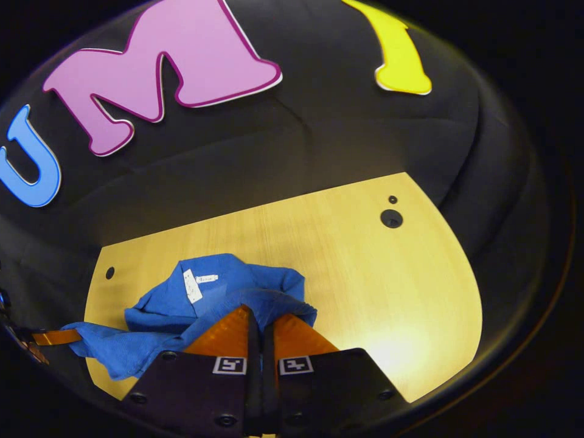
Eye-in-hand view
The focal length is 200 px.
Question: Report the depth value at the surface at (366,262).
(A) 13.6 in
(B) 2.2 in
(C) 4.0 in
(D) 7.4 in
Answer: A

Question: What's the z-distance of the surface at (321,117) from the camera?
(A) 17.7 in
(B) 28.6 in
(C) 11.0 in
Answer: C

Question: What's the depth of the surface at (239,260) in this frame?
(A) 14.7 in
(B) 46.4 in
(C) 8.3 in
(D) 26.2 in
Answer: A

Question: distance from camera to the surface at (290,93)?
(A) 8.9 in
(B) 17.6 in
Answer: A

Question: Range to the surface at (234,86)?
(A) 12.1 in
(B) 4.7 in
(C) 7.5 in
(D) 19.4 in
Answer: C

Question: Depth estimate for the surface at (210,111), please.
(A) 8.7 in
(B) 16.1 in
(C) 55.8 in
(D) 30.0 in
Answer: A

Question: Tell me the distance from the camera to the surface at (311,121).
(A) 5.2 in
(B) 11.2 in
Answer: B

